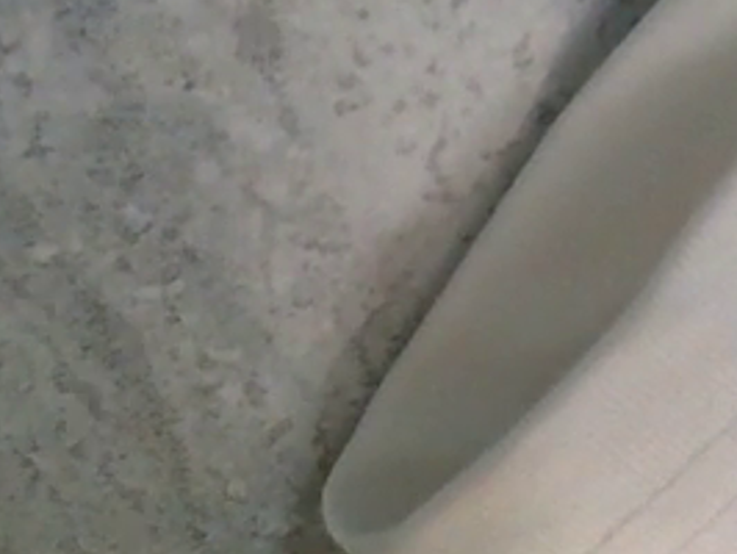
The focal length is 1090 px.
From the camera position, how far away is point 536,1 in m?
0.075

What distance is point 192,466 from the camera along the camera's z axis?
77mm

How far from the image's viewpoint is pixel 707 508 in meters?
0.092

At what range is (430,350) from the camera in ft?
0.264

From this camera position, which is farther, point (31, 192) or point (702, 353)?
point (702, 353)

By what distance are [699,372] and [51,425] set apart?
50 mm

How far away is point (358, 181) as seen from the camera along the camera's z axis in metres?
0.074

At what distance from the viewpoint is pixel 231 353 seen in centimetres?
7.5

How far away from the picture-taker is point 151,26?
0.065 metres

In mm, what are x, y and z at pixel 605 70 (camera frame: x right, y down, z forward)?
(16, -14, 78)

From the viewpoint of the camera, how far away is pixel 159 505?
77 mm

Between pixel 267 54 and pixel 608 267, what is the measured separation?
0.099ft

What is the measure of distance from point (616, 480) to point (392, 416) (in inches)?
0.78

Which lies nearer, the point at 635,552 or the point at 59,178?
the point at 59,178

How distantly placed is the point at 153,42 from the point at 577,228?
1.31 inches

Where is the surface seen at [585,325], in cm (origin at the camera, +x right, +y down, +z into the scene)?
(1.6, 0.4, 8.3)

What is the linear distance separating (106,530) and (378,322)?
0.081 ft

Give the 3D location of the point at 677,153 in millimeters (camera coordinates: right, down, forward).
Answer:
(22, -9, 81)

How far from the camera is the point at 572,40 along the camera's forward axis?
3.03 inches

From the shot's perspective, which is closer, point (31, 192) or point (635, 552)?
point (31, 192)
